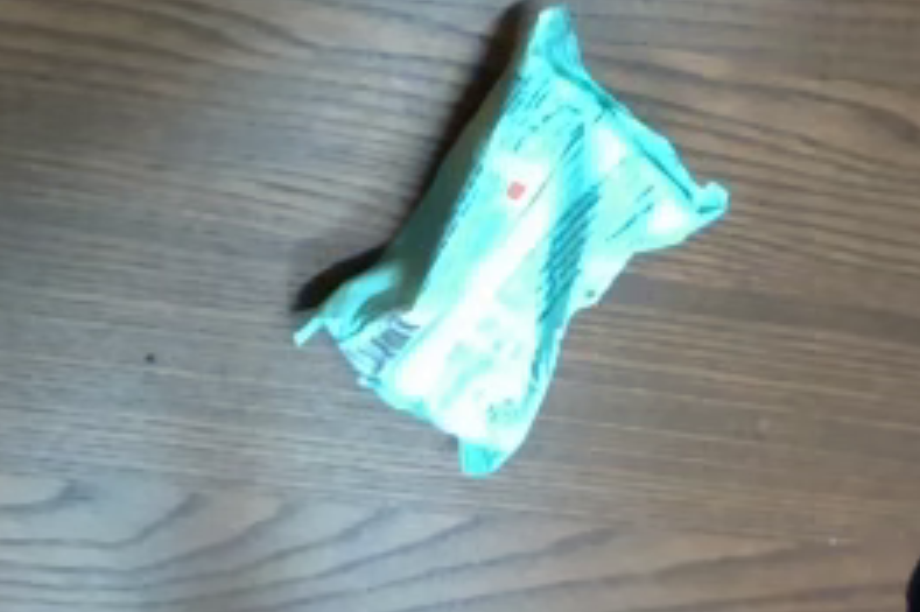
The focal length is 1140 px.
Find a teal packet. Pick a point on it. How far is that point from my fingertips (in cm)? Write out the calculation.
Where the fingertips would meet: at (359, 556), depth ≈ 9.5 cm
Teal packet: at (564, 190), depth ≈ 31.2 cm
Forward = object depth - fingertip depth = 31.2 - 9.5 = 21.7 cm
Right of the fingertips ≈ 5.4 cm
Down from the fingertips ≈ -2.4 cm
Distance = √(forward² + right² + down²) = √(21.7² + 5.4² + (-2.4)²) = 22.5 cm
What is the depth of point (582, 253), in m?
0.314
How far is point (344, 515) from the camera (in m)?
0.373
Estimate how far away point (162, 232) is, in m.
0.336
